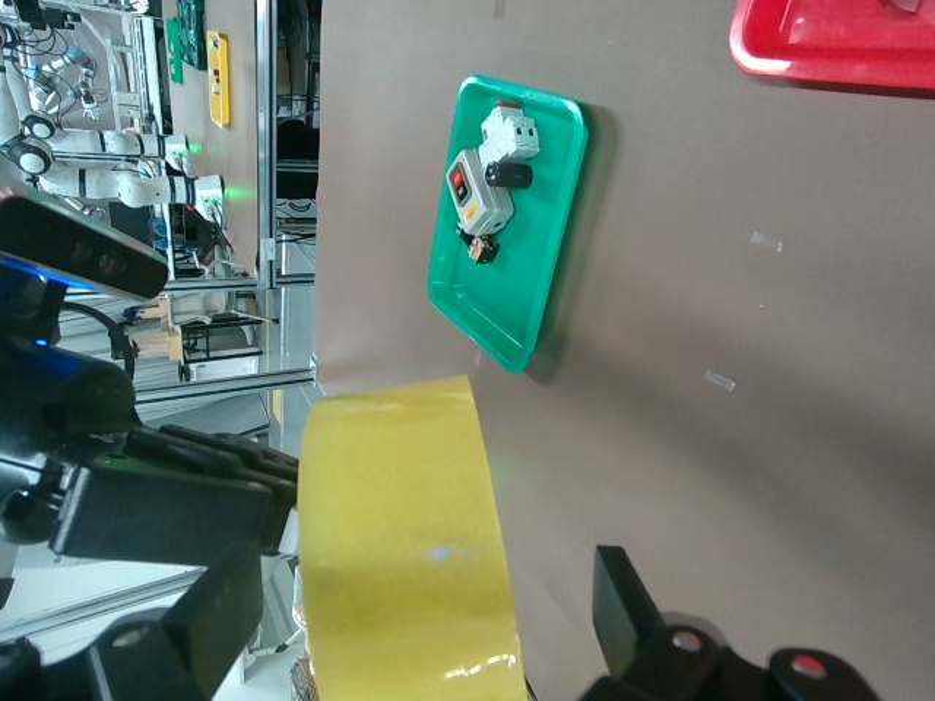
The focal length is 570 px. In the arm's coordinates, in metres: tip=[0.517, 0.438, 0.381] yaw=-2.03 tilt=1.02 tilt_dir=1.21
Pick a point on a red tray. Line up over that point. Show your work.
Red tray: pixel (865, 43)
Going straight down, the gripper lands at: (434, 558)
Gap right in the image: about -0.075 m (as if seen from straight overhead; perspective puts the point's pixel right of the landing spot)
Gap up in the image: about 0.219 m
Image right, in the arm's axes = (cos(yaw), sin(yaw)) = (cos(-2.03), sin(-2.03)) = (-0.443, -0.896)
Image up, in the arm's axes = (-sin(yaw), cos(yaw)) = (0.896, -0.443)
Move = gap right * image right + gap up * image up = -0.075 * (-0.443, -0.896) + 0.219 * (0.896, -0.443) = (0.229, -0.030) m
New position = tip + move = (0.517, 0.438) + (0.229, -0.030) = (0.746, 0.408) m
Length of the move = sqrt(0.229^2 + (-0.030)^2) = 0.231 m
Lined up already (within 0.02 m)? 0.231 >= 0.02, so no
